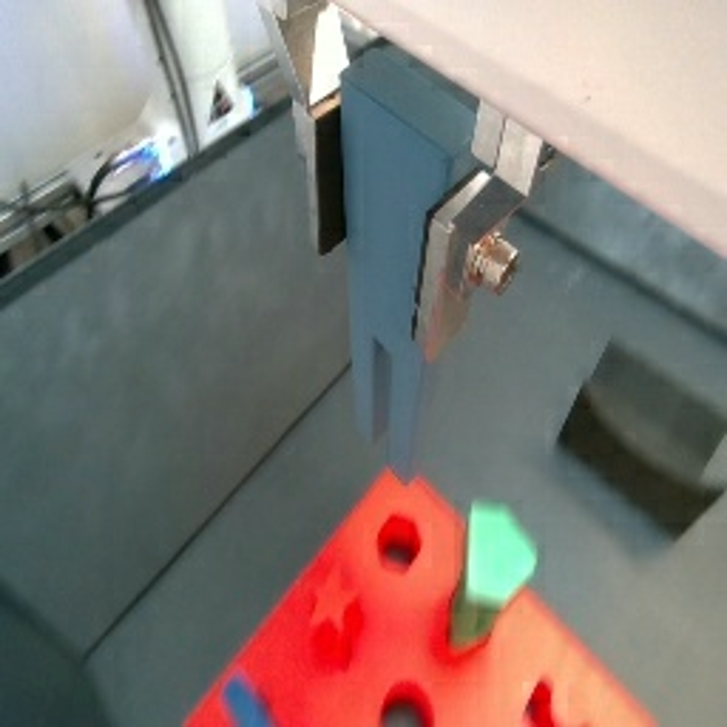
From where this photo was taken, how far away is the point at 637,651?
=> I'd say 35.9 cm.
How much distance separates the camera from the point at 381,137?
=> 12.4 cm or so.
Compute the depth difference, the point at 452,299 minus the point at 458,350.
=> About -38.7 cm.
